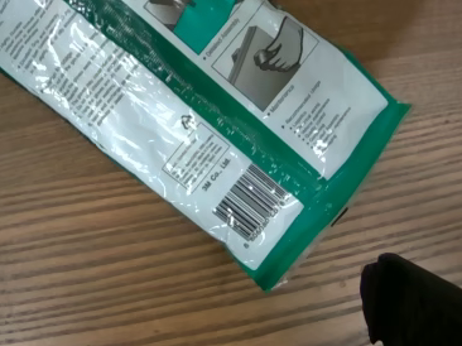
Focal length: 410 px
The span of the barcode from edge to edge is 36 millimetres.
The estimated distance from the barcode at column 254, row 200 to the package at column 242, row 115 is 49 millimetres.
The package at column 242, row 115 is at a depth of 225 millimetres.
